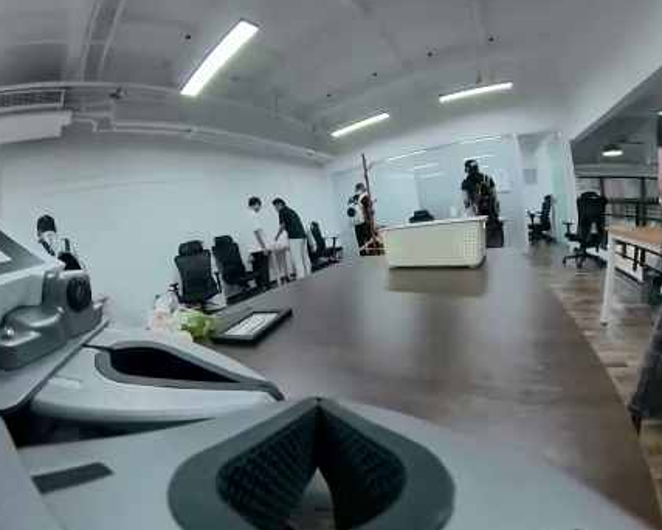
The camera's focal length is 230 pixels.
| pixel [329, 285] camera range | 0.7 m |
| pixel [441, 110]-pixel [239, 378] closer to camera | pixel [239, 378] |
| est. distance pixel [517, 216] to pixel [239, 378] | 5.2 m |
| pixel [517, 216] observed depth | 3.8 m |
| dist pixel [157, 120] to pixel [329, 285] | 3.8 m |
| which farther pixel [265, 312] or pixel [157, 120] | pixel [157, 120] |
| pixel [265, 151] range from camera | 4.6 m |
